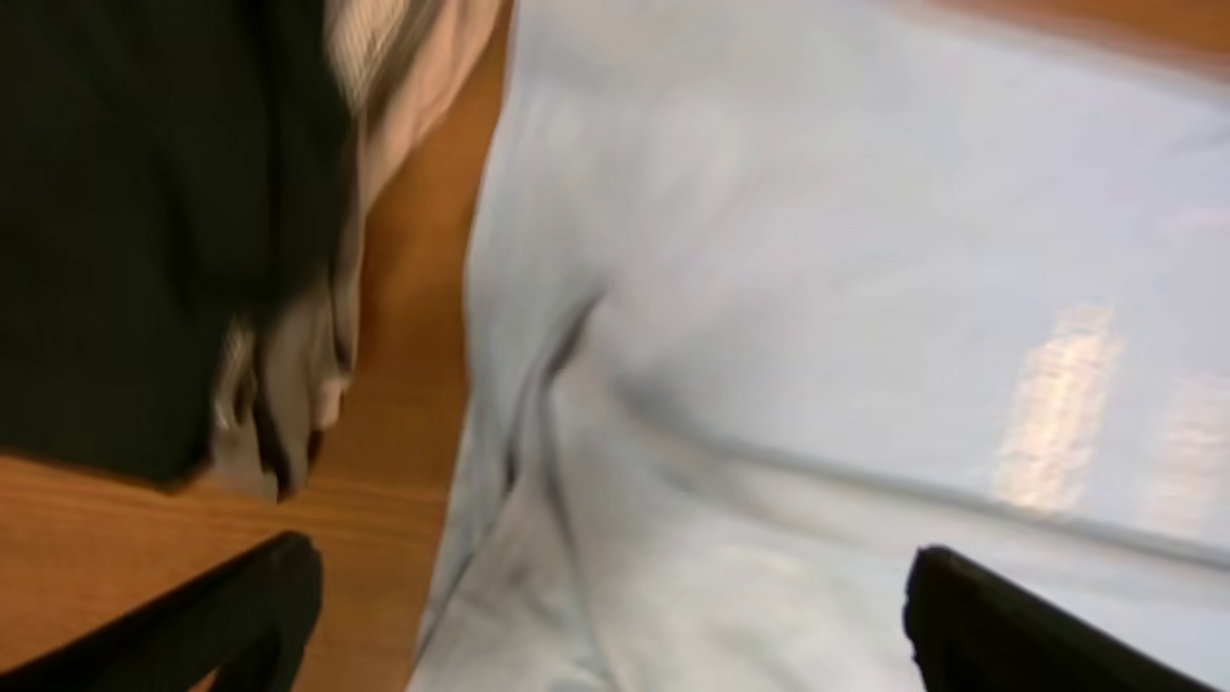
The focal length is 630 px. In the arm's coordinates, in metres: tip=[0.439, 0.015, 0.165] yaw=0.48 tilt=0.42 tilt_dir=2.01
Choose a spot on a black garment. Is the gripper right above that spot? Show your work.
Black garment: pixel (177, 122)
Where the gripper would land: (606, 412)
Error right in the picture ≈ -0.096 m
Error up in the picture ≈ 0.080 m
Picture right, in the arm's axes = (cos(yaw), sin(yaw)) = (cos(0.48), sin(0.48)) = (0.887, 0.462)
Picture up, in the arm's axes = (-sin(yaw), cos(yaw)) = (-0.462, 0.887)
Move = error right * picture right + error up * picture up = -0.096 * (0.887, 0.462) + 0.080 * (-0.462, 0.887) = (-0.122, 0.027) m
New position = tip + move = (0.439, 0.015) + (-0.122, 0.027) = (0.317, 0.042) m
Distance to move = sqrt((-0.122)^2 + 0.027^2) = 0.125 m
Lined up (within 0.02 m)? 0.125 >= 0.02, so no
